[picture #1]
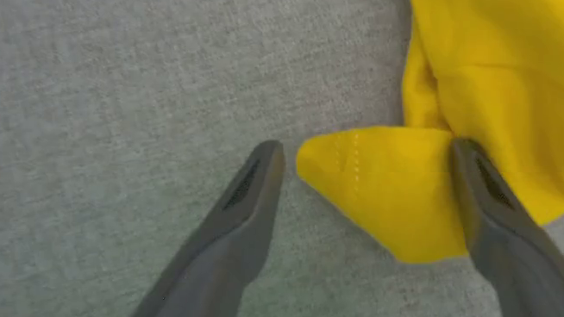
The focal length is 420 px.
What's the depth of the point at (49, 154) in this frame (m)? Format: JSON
{"value_m": 0.117}

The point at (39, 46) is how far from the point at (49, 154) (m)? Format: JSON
{"value_m": 0.029}

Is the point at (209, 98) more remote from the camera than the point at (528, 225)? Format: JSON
{"value": true}

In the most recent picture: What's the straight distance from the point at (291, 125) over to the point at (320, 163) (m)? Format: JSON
{"value_m": 0.015}

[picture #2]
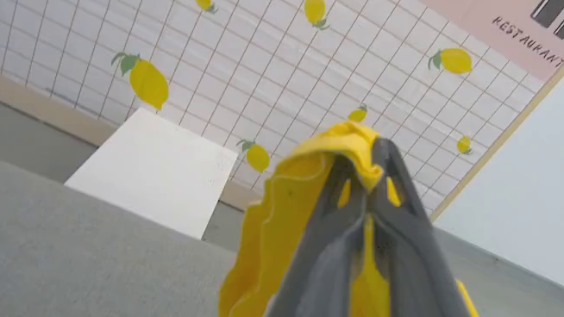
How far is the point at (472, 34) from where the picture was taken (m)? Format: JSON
{"value_m": 0.726}

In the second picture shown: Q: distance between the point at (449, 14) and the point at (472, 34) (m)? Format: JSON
{"value_m": 0.060}

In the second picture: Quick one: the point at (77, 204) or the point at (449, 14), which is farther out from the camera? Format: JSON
{"value": "point at (449, 14)"}

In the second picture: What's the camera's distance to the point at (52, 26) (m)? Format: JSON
{"value_m": 0.825}

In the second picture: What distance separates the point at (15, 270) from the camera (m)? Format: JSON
{"value_m": 0.341}

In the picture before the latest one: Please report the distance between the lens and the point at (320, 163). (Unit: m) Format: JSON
{"value_m": 0.105}

